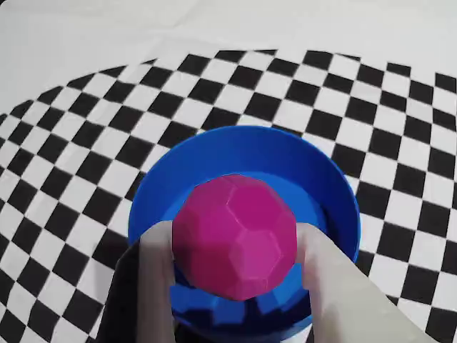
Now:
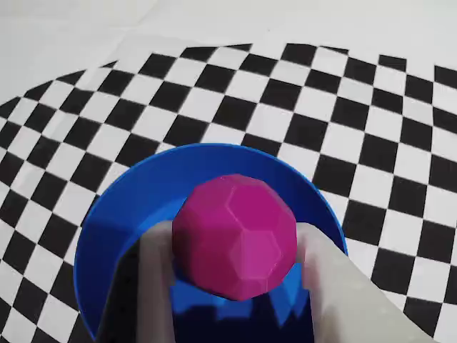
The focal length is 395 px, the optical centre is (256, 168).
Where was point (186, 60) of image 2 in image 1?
[220, 61]
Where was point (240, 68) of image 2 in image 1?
[267, 69]
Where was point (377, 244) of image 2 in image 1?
[383, 218]
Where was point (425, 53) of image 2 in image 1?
[427, 62]
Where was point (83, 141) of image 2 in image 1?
[127, 125]
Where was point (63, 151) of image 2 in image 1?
[108, 134]
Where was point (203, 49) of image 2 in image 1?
[235, 52]
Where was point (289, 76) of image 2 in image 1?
[309, 78]
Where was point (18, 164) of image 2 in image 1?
[63, 144]
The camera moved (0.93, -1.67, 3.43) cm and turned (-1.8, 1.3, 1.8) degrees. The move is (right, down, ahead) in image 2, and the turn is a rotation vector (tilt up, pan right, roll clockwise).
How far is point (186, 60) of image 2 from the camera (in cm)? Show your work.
In image 1: (220, 61)
Lens distortion: too large to triangulate
Depth by eye ≈ 23.8 cm
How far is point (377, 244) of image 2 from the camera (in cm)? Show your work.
In image 1: (383, 218)
Lens distortion: too large to triangulate
Depth by eye ≈ 17.5 cm
